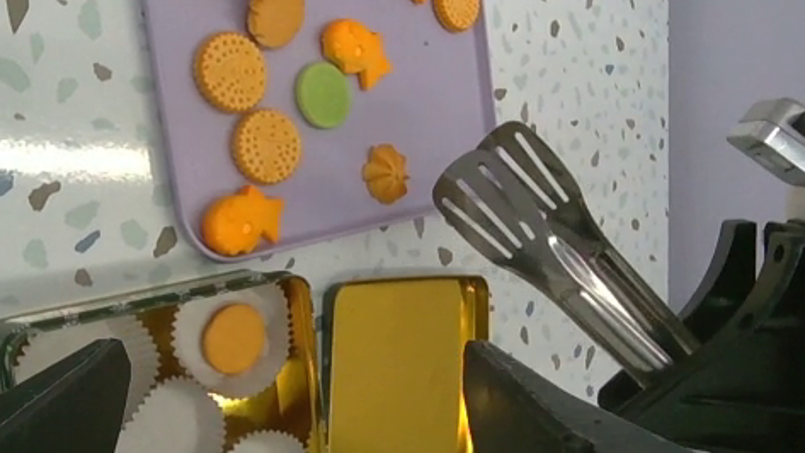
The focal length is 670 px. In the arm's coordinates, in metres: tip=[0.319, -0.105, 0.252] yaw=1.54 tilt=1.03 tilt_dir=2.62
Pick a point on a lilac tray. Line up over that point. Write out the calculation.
Lilac tray: pixel (429, 108)
Spot straight below the gripper: (14, 295)
Error right in the image ≈ 0.306 m
Error up in the image ≈ 0.138 m
Image right, in the arm's axes = (cos(yaw), sin(yaw)) = (cos(1.54), sin(1.54)) = (0.031, 1.000)
Image up, in the arm's axes = (-sin(yaw), cos(yaw)) = (-1.000, 0.031)
Move = error right × image right + error up × image up = 0.306 × (0.031, 1.000) + 0.138 × (-1.000, 0.031) = (-0.129, 0.310) m
Goal = tip + move = (0.319, -0.105) + (-0.129, 0.310) = (0.190, 0.205) m
Distance to move = √((-0.129)² + 0.310²) = 0.336 m
Lined up to begin with (within 0.02 m)? 0.336 ≥ 0.02, so no
